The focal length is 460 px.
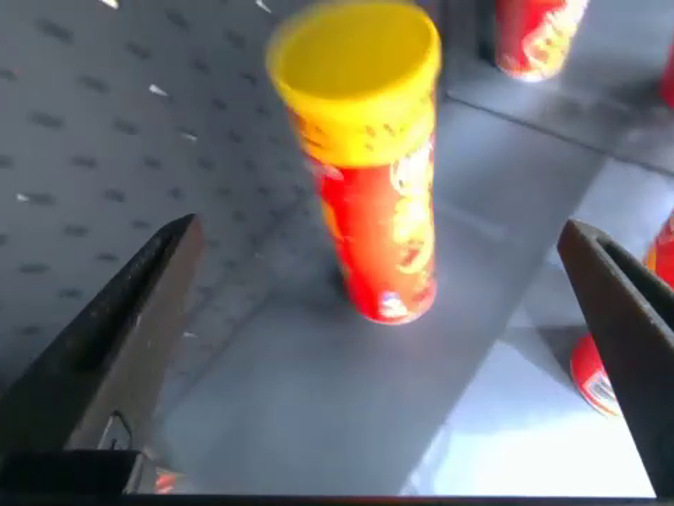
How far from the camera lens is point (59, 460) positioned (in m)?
0.06

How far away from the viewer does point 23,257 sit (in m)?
0.21

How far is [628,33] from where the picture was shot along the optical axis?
1.651 feet

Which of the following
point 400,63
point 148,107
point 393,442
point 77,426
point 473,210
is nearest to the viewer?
point 77,426

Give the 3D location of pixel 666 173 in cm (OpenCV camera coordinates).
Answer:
(28.2, -6.8, 38.5)

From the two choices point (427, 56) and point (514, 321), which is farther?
point (514, 321)

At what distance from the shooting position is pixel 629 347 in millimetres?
92

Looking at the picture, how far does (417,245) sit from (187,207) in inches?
5.36

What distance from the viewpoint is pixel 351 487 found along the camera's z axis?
0.935 ft

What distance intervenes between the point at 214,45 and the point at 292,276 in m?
0.19

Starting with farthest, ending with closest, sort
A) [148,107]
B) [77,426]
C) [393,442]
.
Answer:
[393,442] > [148,107] > [77,426]

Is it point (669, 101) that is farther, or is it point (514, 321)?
point (669, 101)

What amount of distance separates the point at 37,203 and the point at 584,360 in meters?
0.31

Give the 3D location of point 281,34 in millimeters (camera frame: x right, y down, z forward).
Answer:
(-31, -124, 261)

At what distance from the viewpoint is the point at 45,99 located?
0.19 metres

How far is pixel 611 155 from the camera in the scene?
405 millimetres

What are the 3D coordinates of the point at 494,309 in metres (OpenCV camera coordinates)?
(0.117, 0.042, 0.335)

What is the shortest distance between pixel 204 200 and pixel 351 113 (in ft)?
0.44

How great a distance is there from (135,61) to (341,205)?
11.4cm

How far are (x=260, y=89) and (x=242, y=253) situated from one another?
0.370ft

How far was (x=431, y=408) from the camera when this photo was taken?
0.992ft

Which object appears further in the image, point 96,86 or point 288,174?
point 288,174

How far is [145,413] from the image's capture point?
9.1cm
